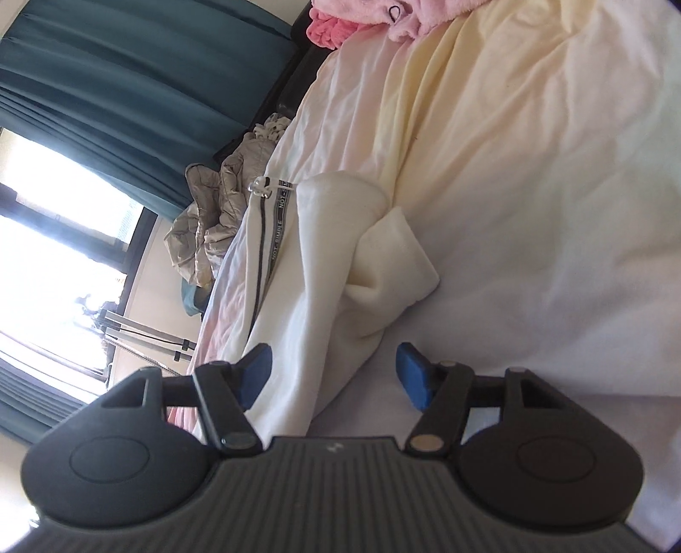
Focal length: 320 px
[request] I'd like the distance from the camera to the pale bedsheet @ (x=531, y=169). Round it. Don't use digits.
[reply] fourteen centimetres
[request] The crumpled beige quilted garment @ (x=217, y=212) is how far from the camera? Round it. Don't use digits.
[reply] one hundred eleven centimetres
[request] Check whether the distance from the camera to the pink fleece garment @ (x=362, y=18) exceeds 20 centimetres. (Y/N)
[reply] Y
